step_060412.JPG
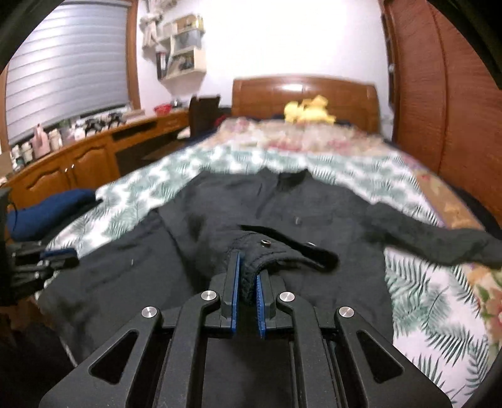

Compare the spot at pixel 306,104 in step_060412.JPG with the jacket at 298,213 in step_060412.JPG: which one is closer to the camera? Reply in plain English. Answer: the jacket at 298,213 in step_060412.JPG
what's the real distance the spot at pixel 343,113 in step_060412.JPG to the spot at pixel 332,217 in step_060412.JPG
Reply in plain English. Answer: The distance is about 1.56 metres.
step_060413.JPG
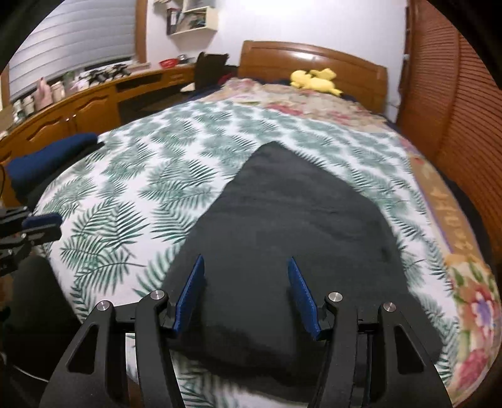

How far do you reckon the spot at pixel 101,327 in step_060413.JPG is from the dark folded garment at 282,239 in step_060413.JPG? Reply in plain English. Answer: roughly 0.16 metres
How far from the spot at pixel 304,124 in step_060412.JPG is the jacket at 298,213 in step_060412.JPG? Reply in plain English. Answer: It's about 1.28 metres.
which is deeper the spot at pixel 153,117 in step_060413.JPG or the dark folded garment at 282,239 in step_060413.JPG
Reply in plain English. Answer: The spot at pixel 153,117 in step_060413.JPG is further.
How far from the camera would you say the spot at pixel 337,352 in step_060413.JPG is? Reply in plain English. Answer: Estimated at 0.04 metres.
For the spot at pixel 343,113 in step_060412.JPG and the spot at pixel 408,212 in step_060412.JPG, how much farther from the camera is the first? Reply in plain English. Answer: It's 1.09 metres farther away.
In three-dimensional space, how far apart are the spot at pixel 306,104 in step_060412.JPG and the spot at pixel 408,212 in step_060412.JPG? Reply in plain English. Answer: About 1.46 metres apart.
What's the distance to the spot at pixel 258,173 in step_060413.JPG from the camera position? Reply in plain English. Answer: About 0.27 metres from the camera.
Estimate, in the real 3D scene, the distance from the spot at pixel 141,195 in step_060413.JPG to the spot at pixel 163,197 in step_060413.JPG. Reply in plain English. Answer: approx 0.05 metres
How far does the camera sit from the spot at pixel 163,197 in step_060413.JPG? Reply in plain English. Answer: Its depth is about 0.33 metres.
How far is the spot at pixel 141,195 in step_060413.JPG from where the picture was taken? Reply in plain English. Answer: I'd estimate 0.33 metres.
